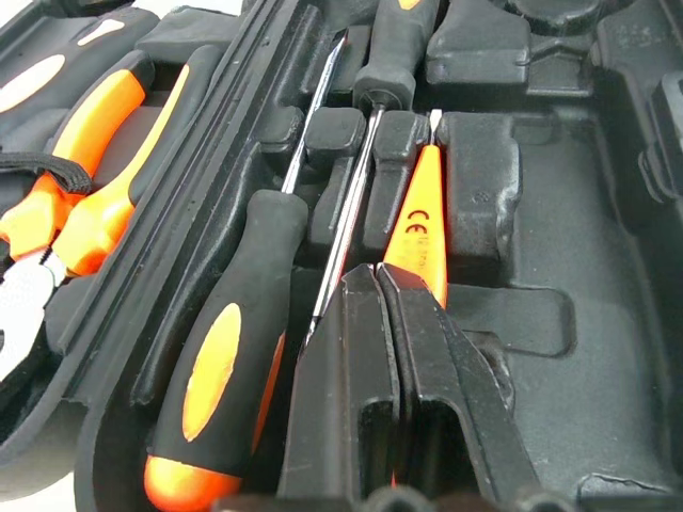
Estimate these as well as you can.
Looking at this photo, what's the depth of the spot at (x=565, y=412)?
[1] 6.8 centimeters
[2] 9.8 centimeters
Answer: [2]
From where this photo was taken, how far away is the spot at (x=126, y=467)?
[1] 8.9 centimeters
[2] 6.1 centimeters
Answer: [1]
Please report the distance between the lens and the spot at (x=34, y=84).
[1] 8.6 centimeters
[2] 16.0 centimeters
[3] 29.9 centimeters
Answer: [2]
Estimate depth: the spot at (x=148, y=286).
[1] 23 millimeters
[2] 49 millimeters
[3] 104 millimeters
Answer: [3]
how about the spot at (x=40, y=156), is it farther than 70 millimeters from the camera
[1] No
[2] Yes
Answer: [2]
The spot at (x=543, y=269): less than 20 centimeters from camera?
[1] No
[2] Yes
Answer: [2]
